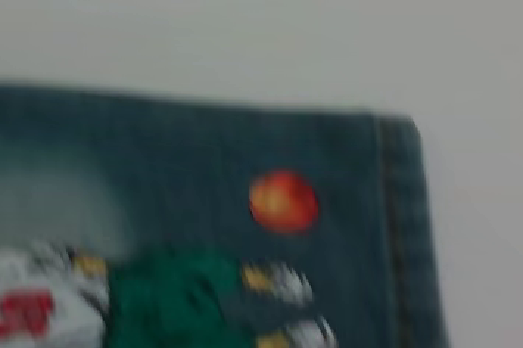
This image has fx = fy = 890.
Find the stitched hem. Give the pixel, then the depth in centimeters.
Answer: (407, 273), 33.5 centimetres
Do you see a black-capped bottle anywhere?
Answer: No
